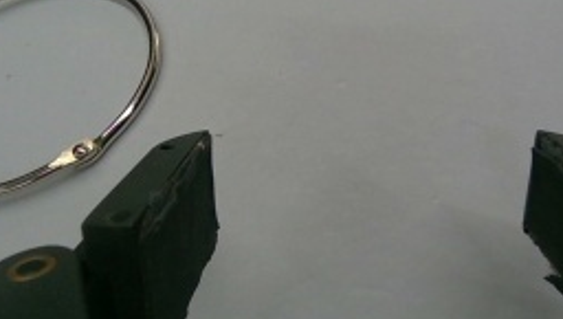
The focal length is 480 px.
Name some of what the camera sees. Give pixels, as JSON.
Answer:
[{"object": "key ring", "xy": [29, 84]}]

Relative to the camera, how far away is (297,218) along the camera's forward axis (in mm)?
128

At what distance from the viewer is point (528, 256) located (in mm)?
114

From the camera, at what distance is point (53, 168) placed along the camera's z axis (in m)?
0.142

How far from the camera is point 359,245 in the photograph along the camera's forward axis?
0.400 ft

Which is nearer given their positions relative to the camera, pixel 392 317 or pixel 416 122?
pixel 392 317

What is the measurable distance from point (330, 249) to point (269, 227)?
17 millimetres

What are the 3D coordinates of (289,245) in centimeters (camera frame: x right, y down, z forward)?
(0.2, 2.2, 12.5)

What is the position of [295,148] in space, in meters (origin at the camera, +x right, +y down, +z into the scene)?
(0.004, -0.003, 0.138)

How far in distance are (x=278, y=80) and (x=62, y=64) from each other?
74 mm

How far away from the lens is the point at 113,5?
0.176m

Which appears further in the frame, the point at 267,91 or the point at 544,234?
the point at 267,91

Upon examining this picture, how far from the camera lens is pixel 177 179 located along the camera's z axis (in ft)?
0.263

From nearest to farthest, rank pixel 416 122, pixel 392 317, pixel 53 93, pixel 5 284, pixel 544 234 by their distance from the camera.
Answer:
1. pixel 5 284
2. pixel 544 234
3. pixel 392 317
4. pixel 416 122
5. pixel 53 93

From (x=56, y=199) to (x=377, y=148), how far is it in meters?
0.092

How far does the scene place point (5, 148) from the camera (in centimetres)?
15.3

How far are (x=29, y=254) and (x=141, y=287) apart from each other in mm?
16

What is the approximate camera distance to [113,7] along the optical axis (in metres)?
0.175
